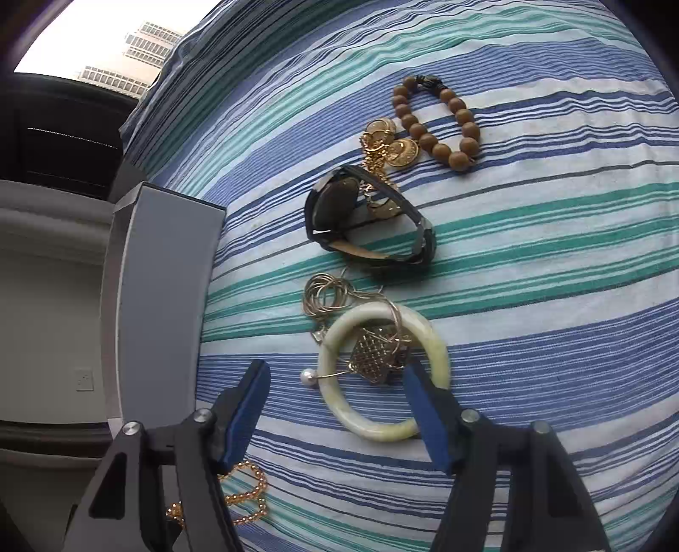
Between the spot at pixel (313, 242) and the spot at pixel (145, 114), the one that lies farther from the camera is the spot at pixel (145, 114).
Behind the spot at pixel (187, 321), at a greater camera distance, sits the spot at pixel (173, 162), by 0.187 metres.
The spot at pixel (227, 246) lies at roughly 0.239 metres from the camera.
The vector from the spot at pixel (187, 321) to the spot at pixel (313, 242) has a length of 0.164 metres.
distance from the spot at pixel (173, 162) to the spot at pixel (145, 114) is roughly 0.138 metres
